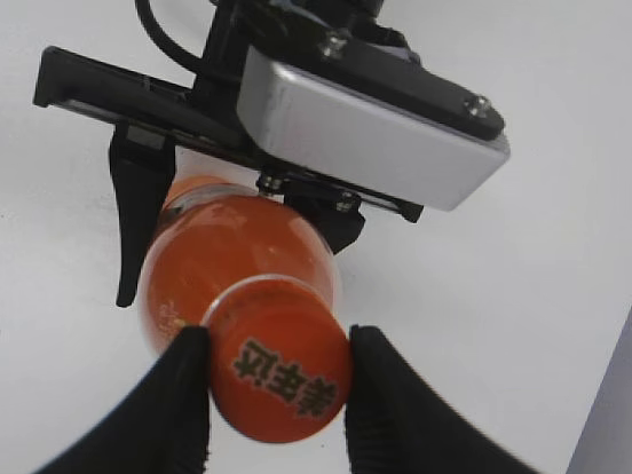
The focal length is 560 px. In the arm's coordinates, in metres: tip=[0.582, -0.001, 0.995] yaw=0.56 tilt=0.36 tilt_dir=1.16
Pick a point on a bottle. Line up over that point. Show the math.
Bottle: pixel (236, 266)
Where the gripper would land: (280, 371)
Gap right in the picture ≈ -0.003 m
Gap up in the picture ≈ 0.018 m
Picture right, in the arm's axes = (cos(yaw), sin(yaw)) = (cos(0.56), sin(0.56)) = (0.847, 0.531)
Picture up, in the arm's axes = (-sin(yaw), cos(yaw)) = (-0.531, 0.847)
Move = gap right × picture right + gap up × picture up = -0.003 × (0.847, 0.531) + 0.018 × (-0.531, 0.847) = (-0.012, 0.014) m
New position = tip + move = (0.582, -0.001) + (-0.012, 0.014) = (0.570, 0.013) m
Distance to move = √((-0.012)² + 0.014²) = 0.018 m
Lined up before the move (within 0.02 m)? 0.018 < 0.02, so yes
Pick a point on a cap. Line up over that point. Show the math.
Cap: pixel (279, 357)
Where the gripper would land: (280, 371)
Gap right in the picture ≈ -0.004 m
Gap up in the picture ≈ 0.010 m
Picture right, in the arm's axes = (cos(yaw), sin(yaw)) = (cos(0.56), sin(0.56)) = (0.847, 0.531)
Picture up, in the arm's axes = (-sin(yaw), cos(yaw)) = (-0.531, 0.847)
Move = gap right × picture right + gap up × picture up = -0.004 × (0.847, 0.531) + 0.010 × (-0.531, 0.847) = (-0.009, 0.006) m
New position = tip + move = (0.582, -0.001) + (-0.009, 0.006) = (0.573, 0.005) m
Distance to move = √((-0.009)² + 0.006²) = 0.011 m
Lined up before the move (within 0.02 m)? 0.011 < 0.02, so yes
